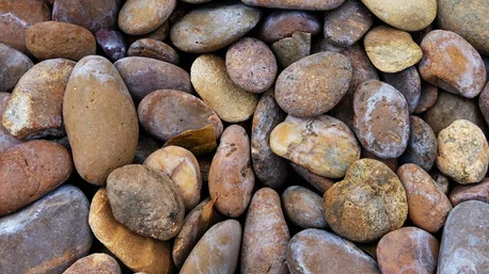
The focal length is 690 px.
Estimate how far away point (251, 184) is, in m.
0.44
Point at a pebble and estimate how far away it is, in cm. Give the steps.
Location: (89, 125)
Edge pixels: (93, 55), (105, 181)
Size in pixels = sqrt((105 - 93)**2 + (181 - 55)**2) = 127 px
Actual size ~ 7.7 cm
Distance = focal length * actual size / size in pixels = 690 * 7.7 / 127 = 41.8 cm
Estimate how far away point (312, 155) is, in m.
0.43
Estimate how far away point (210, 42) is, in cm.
46.7
